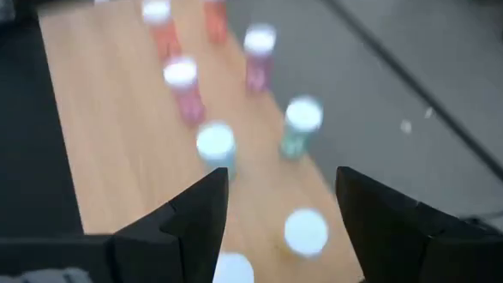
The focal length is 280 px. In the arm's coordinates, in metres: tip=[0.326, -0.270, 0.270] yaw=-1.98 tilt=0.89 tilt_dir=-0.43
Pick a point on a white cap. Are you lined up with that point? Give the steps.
White cap: at (306, 227)
Going straight down, the gripper lands at: (263, 235)
Gap right in the picture ~ 0.023 m
Gap up in the picture ~ -0.005 m, after correcting for the viewing angle (in raw pixels, the point is above the landing spot)
Picture right, in the arm's axes = (cos(yaw), sin(yaw)) = (cos(-1.98), sin(-1.98)) = (-0.398, -0.917)
Picture up, in the arm's axes = (-sin(yaw), cos(yaw)) = (0.917, -0.398)
Move = gap right * picture right + gap up * picture up = 0.023 * (-0.398, -0.917) + (-0.005) * (0.917, -0.398) = (-0.014, -0.019) m
Goal = tip + move = (0.326, -0.270) + (-0.014, -0.019) = (0.312, -0.289) m
Distance to move = sqrt((-0.014)**2 + (-0.019)**2) = 0.024 m
Lined up (within 0.02 m)? 0.024 >= 0.02, so no
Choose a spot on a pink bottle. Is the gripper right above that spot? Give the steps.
Pink bottle: at (180, 69)
Going straight down, the gripper lands at: (263, 235)
Gap right in the picture ~ -0.067 m
Gap up in the picture ~ 0.112 m
Picture right, in the arm's axes = (cos(yaw), sin(yaw)) = (cos(-1.98), sin(-1.98)) = (-0.398, -0.917)
Picture up, in the arm's axes = (-sin(yaw), cos(yaw)) = (0.917, -0.398)
Move = gap right * picture right + gap up * picture up = -0.067 * (-0.398, -0.917) + 0.112 * (0.917, -0.398) = (0.129, 0.017) m
Goal = tip + move = (0.326, -0.270) + (0.129, 0.017) = (0.455, -0.253) m
Distance to move = sqrt(0.129**2 + 0.017**2) = 0.130 m
Lined up (within 0.02 m)? 0.130 >= 0.02, so no
